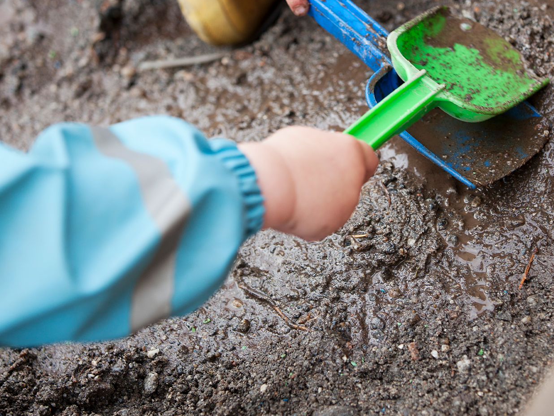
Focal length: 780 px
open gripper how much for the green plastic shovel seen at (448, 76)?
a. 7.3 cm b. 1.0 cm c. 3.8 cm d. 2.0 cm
a. 7.3 cm
